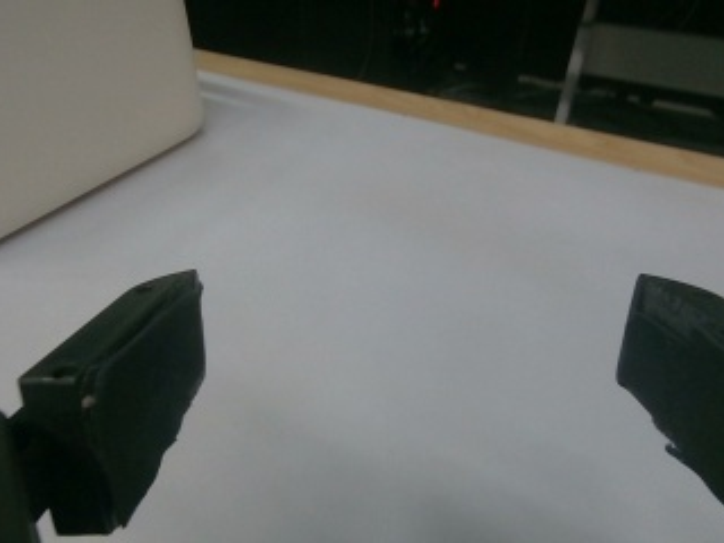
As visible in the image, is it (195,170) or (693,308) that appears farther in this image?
(195,170)

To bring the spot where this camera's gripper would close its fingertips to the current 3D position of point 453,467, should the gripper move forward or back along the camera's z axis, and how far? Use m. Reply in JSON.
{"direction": "forward", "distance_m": 0.095}

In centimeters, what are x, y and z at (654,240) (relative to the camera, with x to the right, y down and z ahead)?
(19.1, -2.0, 32.0)

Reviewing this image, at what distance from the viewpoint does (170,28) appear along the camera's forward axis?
0.359 m

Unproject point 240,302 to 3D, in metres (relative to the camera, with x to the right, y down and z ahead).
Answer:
(-0.069, 0.017, 0.280)

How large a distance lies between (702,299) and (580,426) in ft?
0.542

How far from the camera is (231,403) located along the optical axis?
0.756 ft

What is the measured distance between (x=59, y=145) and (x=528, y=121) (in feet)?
1.322

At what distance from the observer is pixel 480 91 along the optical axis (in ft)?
6.580

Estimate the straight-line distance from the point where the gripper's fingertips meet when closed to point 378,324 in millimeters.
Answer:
156

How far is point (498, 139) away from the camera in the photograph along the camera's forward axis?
42.1 centimetres

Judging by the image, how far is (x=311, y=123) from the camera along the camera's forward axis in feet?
1.475

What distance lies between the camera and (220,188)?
369mm

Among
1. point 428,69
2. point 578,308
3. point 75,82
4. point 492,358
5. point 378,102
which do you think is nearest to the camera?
point 492,358

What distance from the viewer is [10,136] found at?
292 millimetres

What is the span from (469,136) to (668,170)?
16.4 cm

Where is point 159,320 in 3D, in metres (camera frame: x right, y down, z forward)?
(-0.031, 0.007, 0.076)

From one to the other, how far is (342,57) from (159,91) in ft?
4.153

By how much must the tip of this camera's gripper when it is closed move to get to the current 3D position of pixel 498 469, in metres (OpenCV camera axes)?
(0.049, 0.077, 0.094)

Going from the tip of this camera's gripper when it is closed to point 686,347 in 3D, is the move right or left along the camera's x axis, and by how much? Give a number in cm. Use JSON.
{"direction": "right", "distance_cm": 4.1}

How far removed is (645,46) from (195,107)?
1.548 metres

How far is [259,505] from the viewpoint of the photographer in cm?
19.5

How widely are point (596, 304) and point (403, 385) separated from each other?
0.408 ft

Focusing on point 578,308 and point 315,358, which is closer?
point 315,358

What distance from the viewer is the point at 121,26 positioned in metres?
0.324

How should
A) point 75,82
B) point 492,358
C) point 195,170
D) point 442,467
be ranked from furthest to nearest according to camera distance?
point 195,170
point 75,82
point 492,358
point 442,467

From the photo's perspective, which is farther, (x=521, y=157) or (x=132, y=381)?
(x=521, y=157)
